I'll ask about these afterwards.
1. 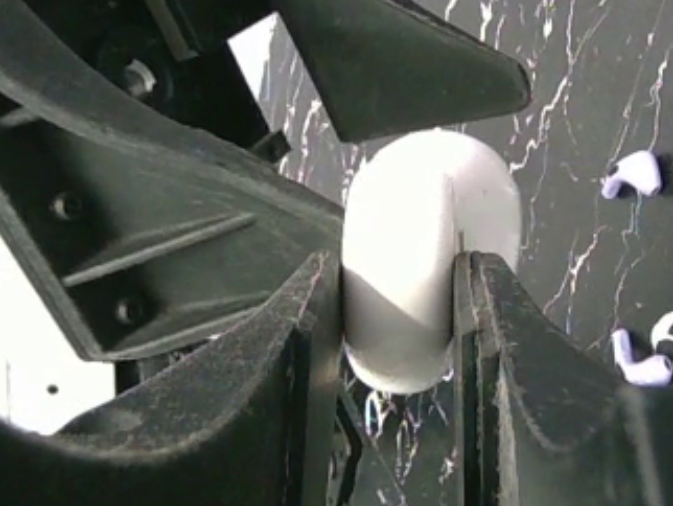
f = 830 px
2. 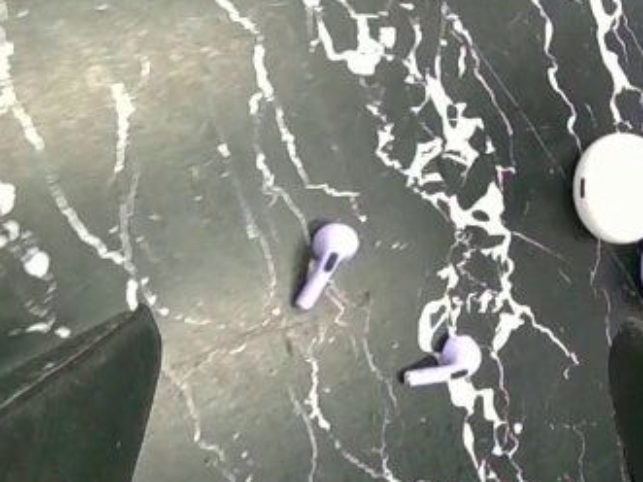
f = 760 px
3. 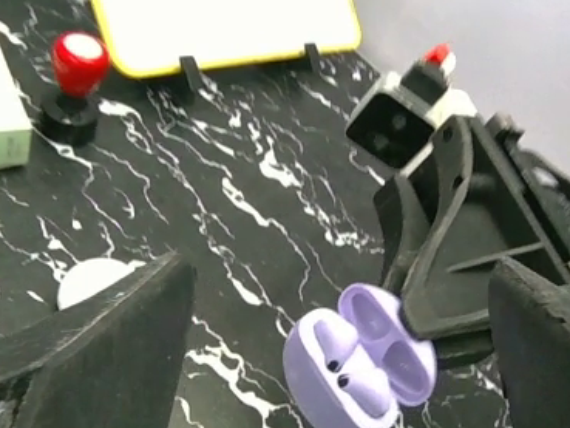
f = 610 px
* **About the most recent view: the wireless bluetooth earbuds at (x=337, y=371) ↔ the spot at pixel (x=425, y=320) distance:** 4 cm.
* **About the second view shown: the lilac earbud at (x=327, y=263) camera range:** 27 cm.
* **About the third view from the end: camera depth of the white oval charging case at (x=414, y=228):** 14 cm.
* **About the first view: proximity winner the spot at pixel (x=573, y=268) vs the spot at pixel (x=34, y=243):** The spot at pixel (x=34, y=243).
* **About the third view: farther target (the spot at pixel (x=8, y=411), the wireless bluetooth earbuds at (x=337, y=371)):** The wireless bluetooth earbuds at (x=337, y=371).
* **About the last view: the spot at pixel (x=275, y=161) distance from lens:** 53 cm.
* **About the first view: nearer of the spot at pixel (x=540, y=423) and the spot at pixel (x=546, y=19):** The spot at pixel (x=540, y=423).
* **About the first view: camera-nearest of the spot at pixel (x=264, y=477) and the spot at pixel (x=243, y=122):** The spot at pixel (x=264, y=477).
